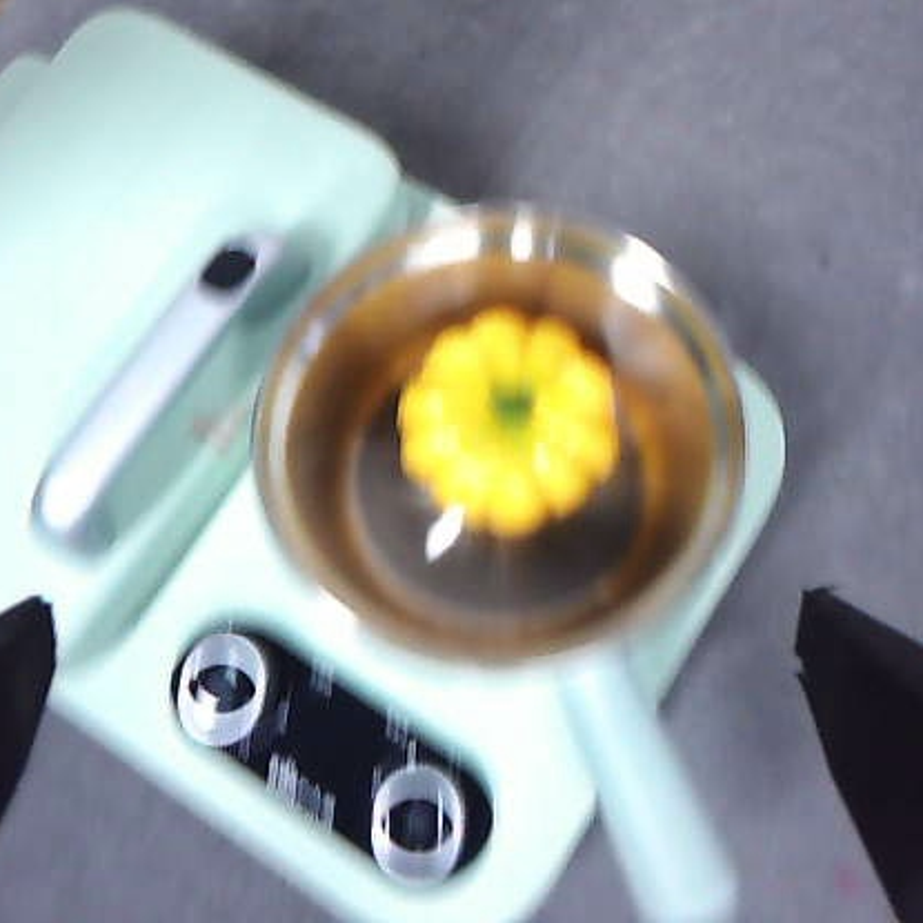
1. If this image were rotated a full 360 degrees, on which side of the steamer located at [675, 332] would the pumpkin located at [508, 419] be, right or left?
left
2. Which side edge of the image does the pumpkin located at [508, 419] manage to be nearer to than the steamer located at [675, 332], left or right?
left
